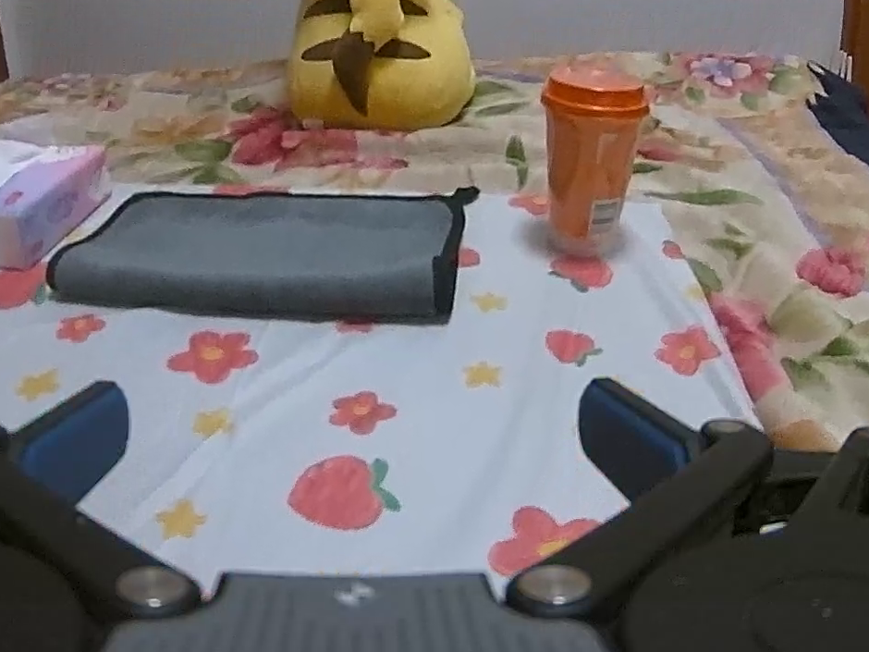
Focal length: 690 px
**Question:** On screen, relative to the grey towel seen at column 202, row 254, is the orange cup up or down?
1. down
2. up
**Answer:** 2.

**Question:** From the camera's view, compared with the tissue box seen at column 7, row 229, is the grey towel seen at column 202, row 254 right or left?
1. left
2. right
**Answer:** 2.

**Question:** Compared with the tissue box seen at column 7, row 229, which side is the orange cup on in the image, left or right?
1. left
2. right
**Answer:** 2.

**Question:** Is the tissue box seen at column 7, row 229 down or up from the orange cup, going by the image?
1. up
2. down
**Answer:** 2.

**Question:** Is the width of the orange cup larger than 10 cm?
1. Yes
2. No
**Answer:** 2.

